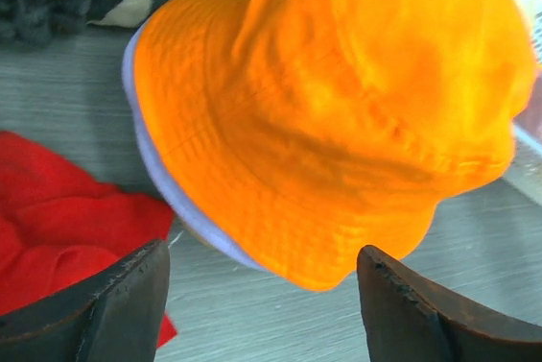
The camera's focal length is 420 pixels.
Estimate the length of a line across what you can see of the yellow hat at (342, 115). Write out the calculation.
Actual size ≈ 19.9 cm
Edge pixels: (166, 168), (534, 59)
Apparent size = √((534 - 166)² + (168 - 59)²) = 384 px
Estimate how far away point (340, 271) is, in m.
0.26
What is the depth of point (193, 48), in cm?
22.5
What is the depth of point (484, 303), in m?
0.51
